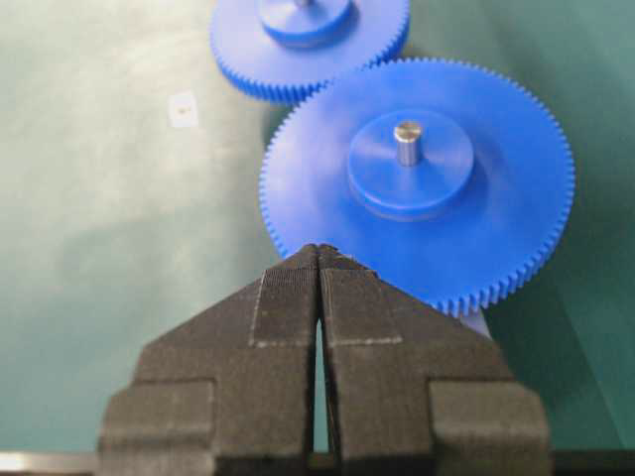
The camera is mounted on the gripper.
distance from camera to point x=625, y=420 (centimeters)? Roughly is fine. Roughly 28 cm.
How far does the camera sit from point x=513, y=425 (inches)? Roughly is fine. Depth: 3 in.
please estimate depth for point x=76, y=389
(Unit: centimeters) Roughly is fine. I'd estimate 33 cm.
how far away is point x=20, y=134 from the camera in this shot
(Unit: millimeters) Around 432 mm.
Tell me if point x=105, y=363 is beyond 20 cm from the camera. yes
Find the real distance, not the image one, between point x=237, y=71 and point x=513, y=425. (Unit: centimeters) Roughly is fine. ~31 cm
